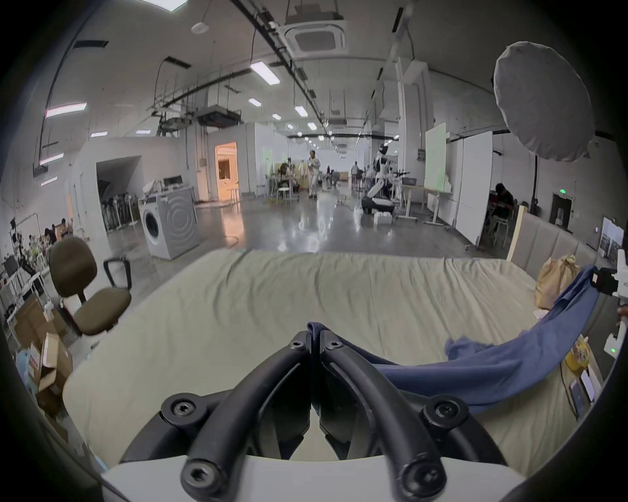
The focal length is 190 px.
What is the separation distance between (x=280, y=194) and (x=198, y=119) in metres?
4.024

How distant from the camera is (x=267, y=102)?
206.61 inches

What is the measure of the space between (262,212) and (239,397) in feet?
14.994

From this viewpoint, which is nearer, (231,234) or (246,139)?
(231,234)

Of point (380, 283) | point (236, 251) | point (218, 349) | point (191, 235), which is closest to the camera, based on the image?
point (218, 349)

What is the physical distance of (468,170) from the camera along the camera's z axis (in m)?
2.203

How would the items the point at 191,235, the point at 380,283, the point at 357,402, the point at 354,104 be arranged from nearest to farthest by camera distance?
the point at 357,402
the point at 380,283
the point at 191,235
the point at 354,104

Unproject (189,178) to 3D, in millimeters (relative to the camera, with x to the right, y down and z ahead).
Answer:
(-4649, -2738, 5605)

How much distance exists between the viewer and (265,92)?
15.562 ft

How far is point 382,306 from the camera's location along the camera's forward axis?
1.844 feet

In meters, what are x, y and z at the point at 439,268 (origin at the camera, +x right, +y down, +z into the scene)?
(0.607, 0.081, 0.772)

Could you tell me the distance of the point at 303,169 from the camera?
638.1 centimetres

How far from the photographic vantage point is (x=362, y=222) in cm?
332.6

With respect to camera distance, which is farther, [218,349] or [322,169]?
[322,169]

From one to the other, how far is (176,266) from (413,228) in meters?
3.617

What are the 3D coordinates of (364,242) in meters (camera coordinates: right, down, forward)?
(0.676, -0.129, 2.460)

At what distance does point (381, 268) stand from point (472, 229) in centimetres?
262.3

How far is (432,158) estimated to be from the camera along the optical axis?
3.234m

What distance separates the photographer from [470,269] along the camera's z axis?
2.438ft

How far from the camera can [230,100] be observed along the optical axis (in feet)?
15.263

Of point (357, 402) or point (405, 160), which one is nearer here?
point (357, 402)

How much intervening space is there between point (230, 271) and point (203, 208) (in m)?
5.708

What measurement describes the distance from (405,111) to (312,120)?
3.504m
